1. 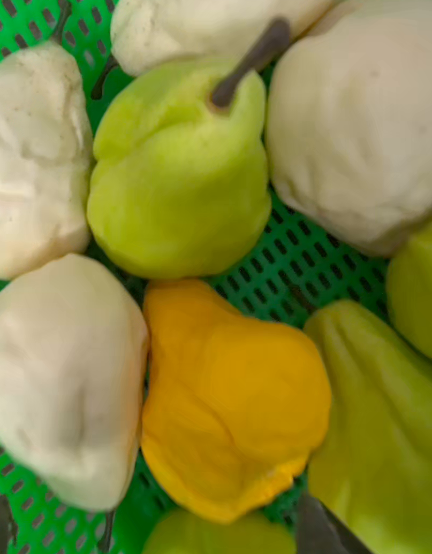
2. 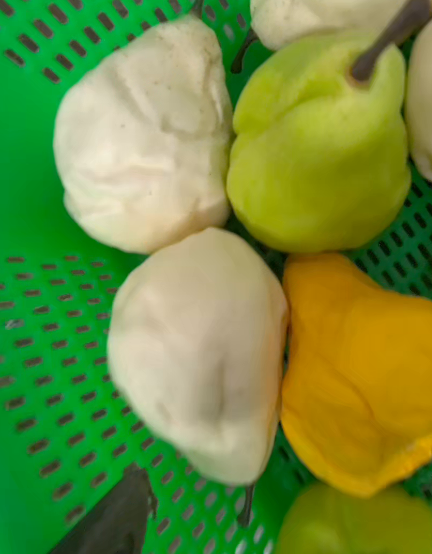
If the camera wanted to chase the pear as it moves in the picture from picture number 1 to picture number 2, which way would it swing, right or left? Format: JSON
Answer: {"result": "right"}
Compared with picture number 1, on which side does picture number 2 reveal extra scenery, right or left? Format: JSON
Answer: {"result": "left"}
